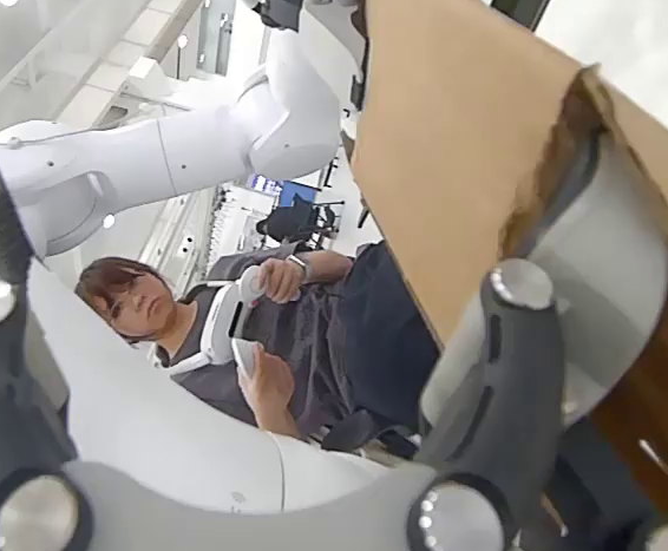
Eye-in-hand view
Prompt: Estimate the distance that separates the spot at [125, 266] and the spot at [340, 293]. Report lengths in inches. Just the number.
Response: 18.0

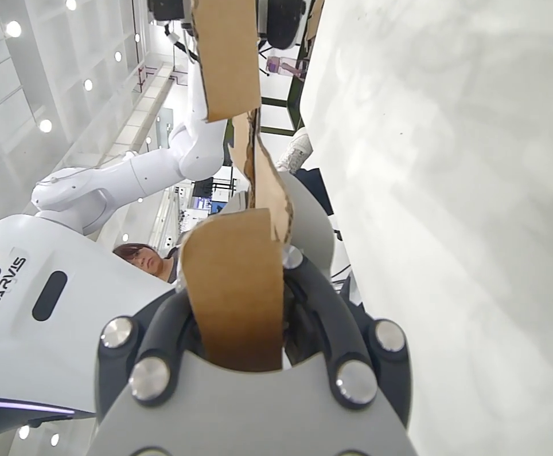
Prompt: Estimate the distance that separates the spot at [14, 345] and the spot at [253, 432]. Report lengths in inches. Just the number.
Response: 16.2

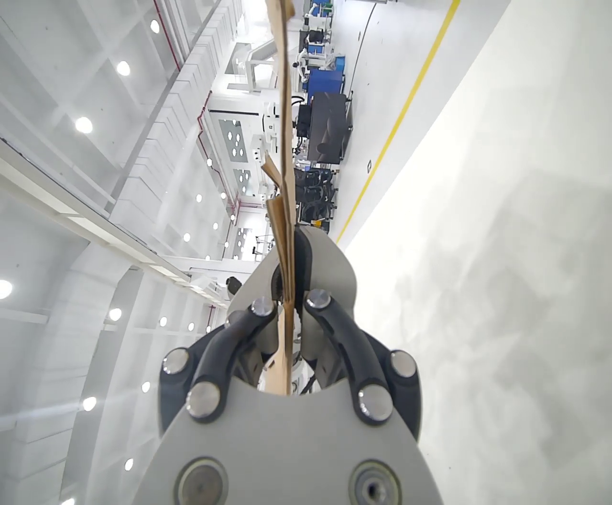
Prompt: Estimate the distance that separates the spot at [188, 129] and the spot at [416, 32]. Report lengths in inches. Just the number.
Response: 199.0

